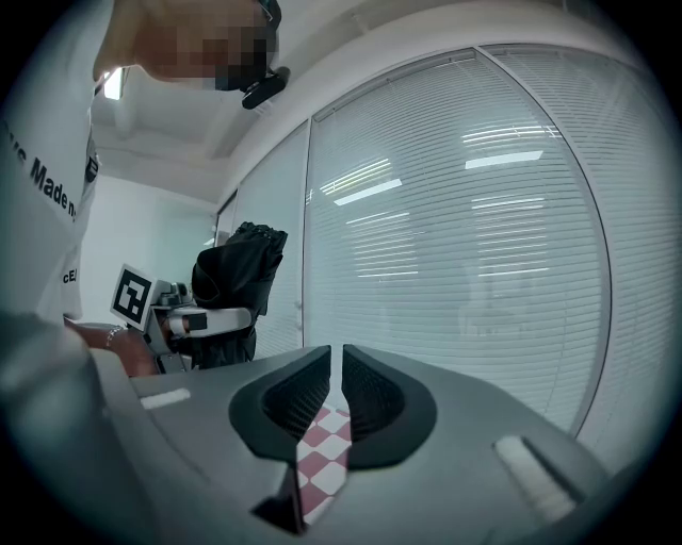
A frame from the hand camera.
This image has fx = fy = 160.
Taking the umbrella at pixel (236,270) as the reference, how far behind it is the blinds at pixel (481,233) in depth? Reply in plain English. I'd say 16.5 cm.
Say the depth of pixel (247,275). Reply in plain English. Depth: 20.7 cm.
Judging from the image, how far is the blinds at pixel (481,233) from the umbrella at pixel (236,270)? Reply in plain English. Roughly 56.4 cm.
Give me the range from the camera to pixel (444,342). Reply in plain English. It's about 39.4 cm away.
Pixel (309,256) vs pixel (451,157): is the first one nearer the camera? no
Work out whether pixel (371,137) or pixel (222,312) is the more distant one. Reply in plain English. Pixel (371,137) is further away.
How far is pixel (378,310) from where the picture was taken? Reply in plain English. About 52.0 cm.
